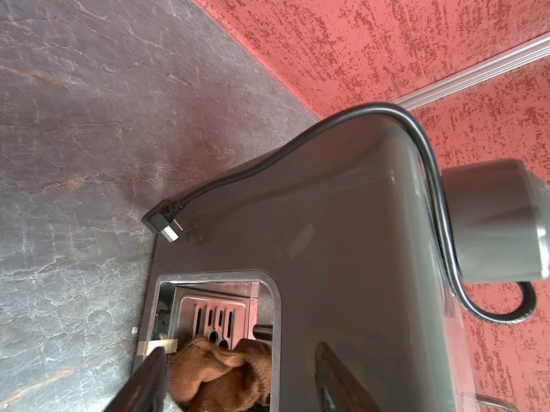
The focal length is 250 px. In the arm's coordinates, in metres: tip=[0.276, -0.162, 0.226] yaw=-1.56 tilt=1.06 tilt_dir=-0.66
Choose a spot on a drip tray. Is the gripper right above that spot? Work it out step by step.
Drip tray: at (215, 315)
Going straight down, the gripper lands at: (74, 320)
Gap right in the picture ~ 0.147 m
Gap up in the picture ~ -0.003 m
Picture right, in the arm's axes = (cos(yaw), sin(yaw)) = (cos(-1.56), sin(-1.56)) = (0.011, -1.000)
Picture up, in the arm's axes = (-sin(yaw), cos(yaw)) = (1.000, 0.011)
Move = gap right * picture right + gap up * picture up = 0.147 * (0.011, -1.000) + (-0.003) * (1.000, 0.011) = (-0.001, -0.147) m
Goal = tip + move = (0.276, -0.162) + (-0.001, -0.147) = (0.275, -0.309) m
Length of the move = sqrt((-0.001)**2 + (-0.147)**2) = 0.147 m
Lined up (within 0.02 m)? 0.147 >= 0.02, so no
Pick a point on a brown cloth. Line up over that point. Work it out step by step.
Brown cloth: at (220, 380)
Going straight down, the gripper lands at: (74, 320)
Gap right in the picture ~ 0.120 m
Gap up in the picture ~ -0.058 m
Picture right, in the arm's axes = (cos(yaw), sin(yaw)) = (cos(-1.56), sin(-1.56)) = (0.011, -1.000)
Picture up, in the arm's axes = (-sin(yaw), cos(yaw)) = (1.000, 0.011)
Move = gap right * picture right + gap up * picture up = 0.120 * (0.011, -1.000) + (-0.058) * (1.000, 0.011) = (-0.057, -0.121) m
Goal = tip + move = (0.276, -0.162) + (-0.057, -0.121) = (0.219, -0.283) m
Length of the move = sqrt((-0.057)**2 + (-0.121)**2) = 0.134 m
Already lined up (within 0.02 m)? 0.134 >= 0.02, so no
